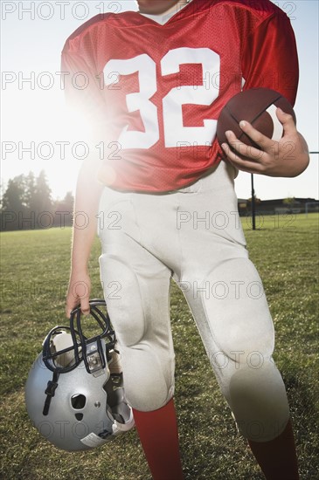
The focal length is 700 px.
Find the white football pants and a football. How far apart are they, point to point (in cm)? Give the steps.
White football pants: at (206, 287), depth: about 146.1 cm
Football: at (253, 114), depth: about 147.7 cm
Difference in the image plane: about 37.6 cm
Depth difference = 147.7 - 146.1 = 1.6 cm
Straight-line distance = sqrt(difference in the image plane^2 + depth difference^2) = sqrt(37.6^2 + 1.6^2) = 37.6 cm
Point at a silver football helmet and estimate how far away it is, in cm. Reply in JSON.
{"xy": [78, 386], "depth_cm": 180.0}
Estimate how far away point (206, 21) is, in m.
1.499
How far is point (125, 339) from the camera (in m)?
1.553
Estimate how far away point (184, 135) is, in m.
1.497
